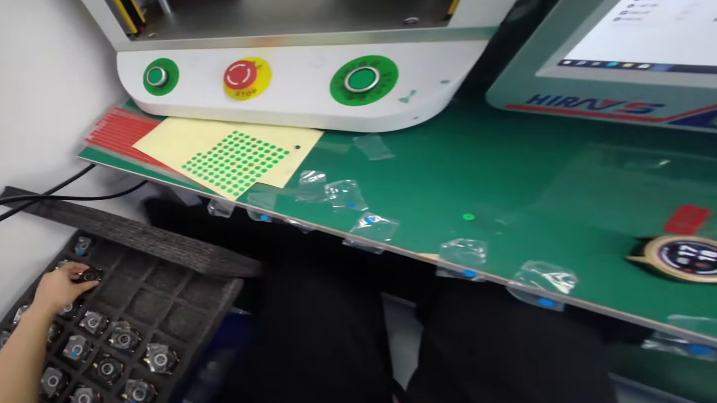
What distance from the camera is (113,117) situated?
0.427 m

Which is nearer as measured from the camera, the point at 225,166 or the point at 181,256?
the point at 181,256

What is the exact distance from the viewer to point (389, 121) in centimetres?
40.5

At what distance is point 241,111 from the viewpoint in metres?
0.399

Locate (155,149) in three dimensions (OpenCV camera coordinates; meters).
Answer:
(-0.254, -0.105, 0.395)

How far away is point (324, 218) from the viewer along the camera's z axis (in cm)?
36.6

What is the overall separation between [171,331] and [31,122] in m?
0.470

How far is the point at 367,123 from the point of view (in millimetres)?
406

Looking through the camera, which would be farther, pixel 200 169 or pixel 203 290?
pixel 203 290

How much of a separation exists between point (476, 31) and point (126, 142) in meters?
0.396

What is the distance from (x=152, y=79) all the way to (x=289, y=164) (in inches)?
9.31

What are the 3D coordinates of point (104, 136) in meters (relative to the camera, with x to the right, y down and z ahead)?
(-0.357, -0.148, 0.406)

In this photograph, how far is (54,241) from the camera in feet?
1.403

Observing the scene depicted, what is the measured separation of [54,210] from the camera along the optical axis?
0.300 meters

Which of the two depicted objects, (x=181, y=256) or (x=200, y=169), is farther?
(x=200, y=169)

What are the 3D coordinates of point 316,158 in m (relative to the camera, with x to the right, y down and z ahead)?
(-0.044, -0.067, 0.409)

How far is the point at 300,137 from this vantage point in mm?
421

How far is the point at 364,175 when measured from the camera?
15.70 inches

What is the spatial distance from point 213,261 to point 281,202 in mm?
120

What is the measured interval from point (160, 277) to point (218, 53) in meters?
0.418

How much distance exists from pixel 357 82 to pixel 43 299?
0.526 meters
